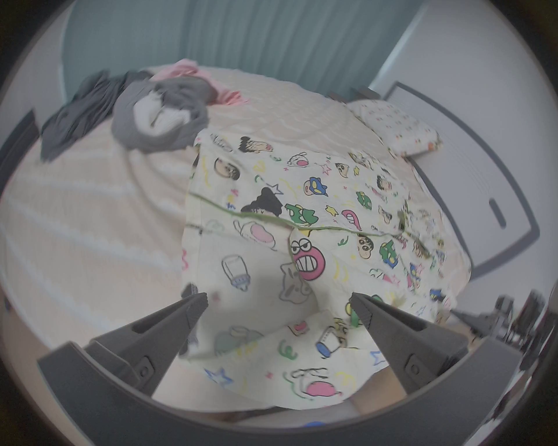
| the spot at (225, 266) z-depth | 13.2 cm |
| the spot at (163, 110) or the spot at (201, 232) in front | the spot at (201, 232) |
| camera depth of the spot at (364, 118) | 77.9 cm |
| the spot at (297, 179) camera range | 22.9 cm |
